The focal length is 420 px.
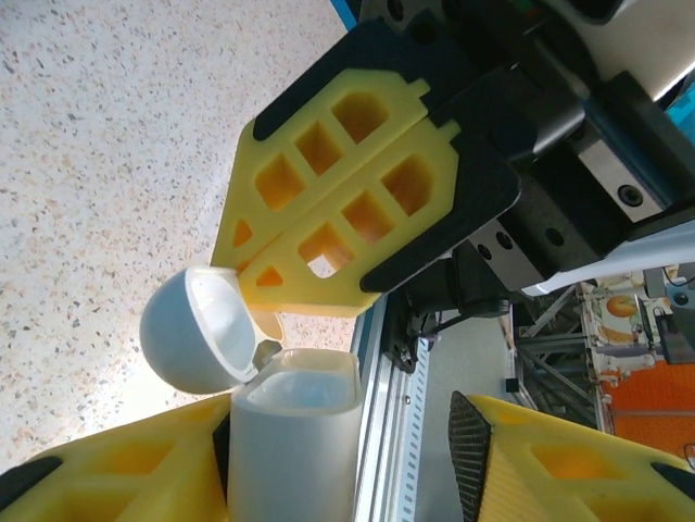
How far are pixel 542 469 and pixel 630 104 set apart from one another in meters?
0.077

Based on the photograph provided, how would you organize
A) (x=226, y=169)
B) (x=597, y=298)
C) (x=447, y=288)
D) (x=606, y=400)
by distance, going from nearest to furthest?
1. (x=226, y=169)
2. (x=447, y=288)
3. (x=606, y=400)
4. (x=597, y=298)

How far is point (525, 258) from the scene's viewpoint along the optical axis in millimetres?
127

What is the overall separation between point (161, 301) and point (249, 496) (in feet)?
0.112

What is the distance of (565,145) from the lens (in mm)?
105

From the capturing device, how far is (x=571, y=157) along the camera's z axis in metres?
0.108

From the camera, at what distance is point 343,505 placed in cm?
6.7

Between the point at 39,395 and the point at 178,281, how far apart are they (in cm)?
17.0

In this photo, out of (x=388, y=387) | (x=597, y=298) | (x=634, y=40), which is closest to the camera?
(x=634, y=40)

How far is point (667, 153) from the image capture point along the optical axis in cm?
8.9

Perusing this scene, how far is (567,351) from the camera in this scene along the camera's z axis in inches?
138.12

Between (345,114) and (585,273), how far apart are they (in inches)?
14.86

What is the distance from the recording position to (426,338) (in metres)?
0.554

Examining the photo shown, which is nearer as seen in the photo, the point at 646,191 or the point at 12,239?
the point at 646,191

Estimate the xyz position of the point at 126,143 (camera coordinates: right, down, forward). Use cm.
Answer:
(-13.2, -7.0, 25.0)

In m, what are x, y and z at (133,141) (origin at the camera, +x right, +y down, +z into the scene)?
(-0.129, -0.071, 0.253)

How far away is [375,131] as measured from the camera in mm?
90

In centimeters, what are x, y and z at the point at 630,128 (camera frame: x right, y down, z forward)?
(6.2, -2.9, 9.2)

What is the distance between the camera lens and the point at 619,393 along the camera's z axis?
313.4 centimetres

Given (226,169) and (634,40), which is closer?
(634,40)

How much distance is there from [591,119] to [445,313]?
0.519 metres
